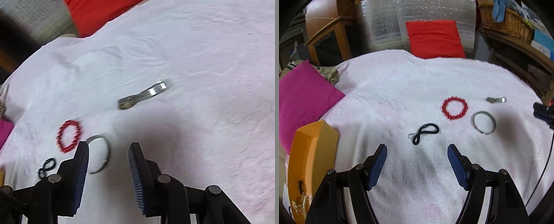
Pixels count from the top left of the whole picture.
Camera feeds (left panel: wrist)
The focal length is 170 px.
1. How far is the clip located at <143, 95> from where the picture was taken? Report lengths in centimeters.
25.8
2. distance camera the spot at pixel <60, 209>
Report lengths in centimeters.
6.2
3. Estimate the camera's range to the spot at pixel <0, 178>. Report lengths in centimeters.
33.8
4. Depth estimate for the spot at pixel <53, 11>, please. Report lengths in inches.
29.9
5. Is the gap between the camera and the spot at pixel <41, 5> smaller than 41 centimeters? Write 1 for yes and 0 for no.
0
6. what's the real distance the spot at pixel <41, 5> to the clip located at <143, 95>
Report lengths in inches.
35.4
